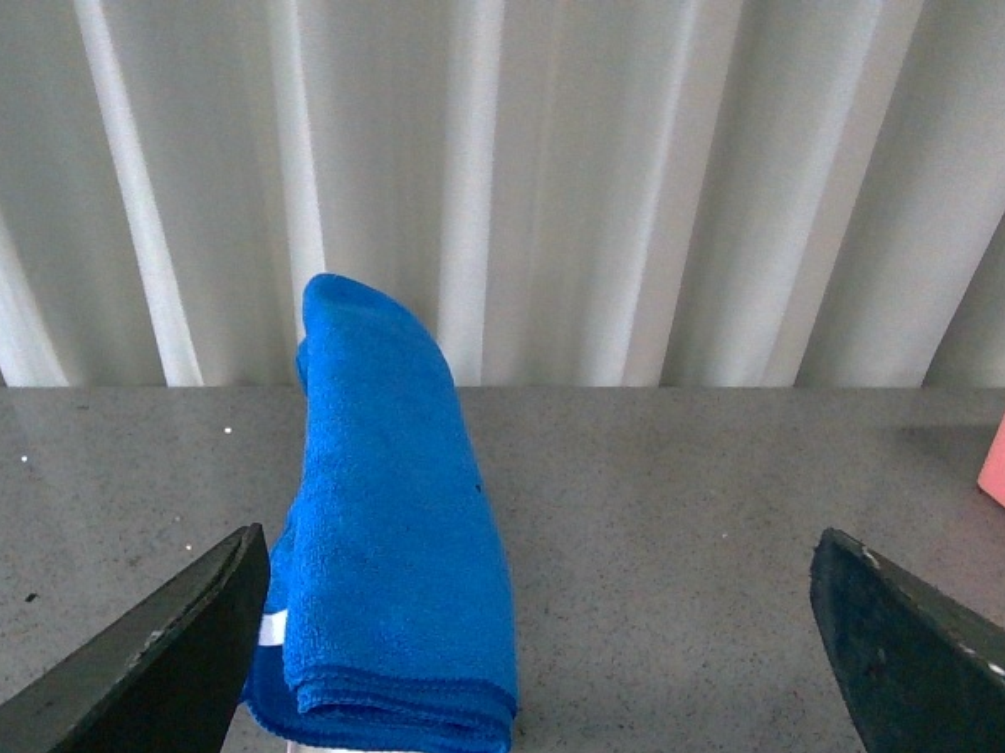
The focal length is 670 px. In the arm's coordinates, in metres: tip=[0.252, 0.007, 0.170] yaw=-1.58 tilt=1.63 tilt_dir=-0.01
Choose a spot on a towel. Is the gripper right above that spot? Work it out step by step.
Towel: at (390, 538)
Going straight down, the gripper lands: below the image
Error right in the image ~ -0.044 m
Error up in the image ~ 0.181 m
Image right, in the arm's axes = (cos(yaw), sin(yaw)) = (cos(-1.58), sin(-1.58)) = (-0.009, -1.000)
Image up, in the arm's axes = (-sin(yaw), cos(yaw)) = (1.000, -0.009)
Move = error right * image right + error up * image up = -0.044 * (-0.009, -1.000) + 0.181 * (1.000, -0.009) = (0.181, 0.042) m
Goal = tip + move = (0.252, 0.007) + (0.181, 0.042) = (0.433, 0.049) m
Length of the move = sqrt(0.181**2 + 0.042**2) = 0.186 m
Lined up (within 0.02 m)? 0.186 >= 0.02, so no
